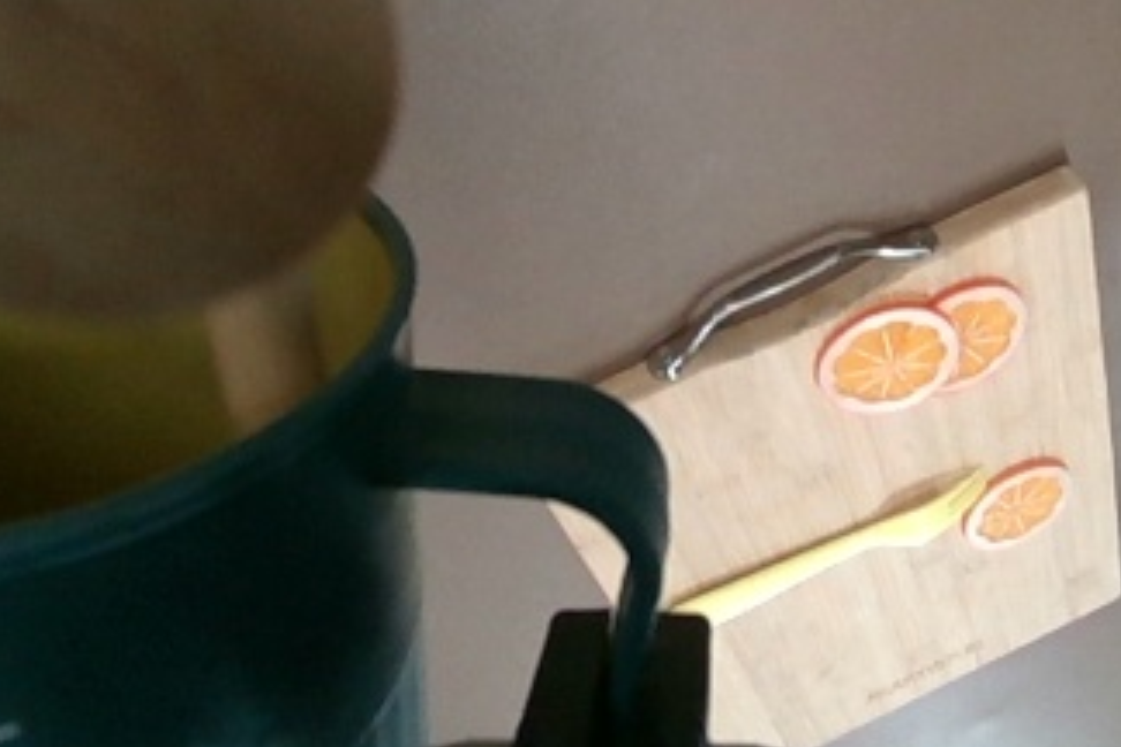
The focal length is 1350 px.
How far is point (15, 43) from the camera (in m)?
0.082
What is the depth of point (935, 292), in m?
0.516
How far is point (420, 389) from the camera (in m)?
0.129
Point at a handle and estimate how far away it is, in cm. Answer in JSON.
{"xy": [818, 268], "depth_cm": 49.8}
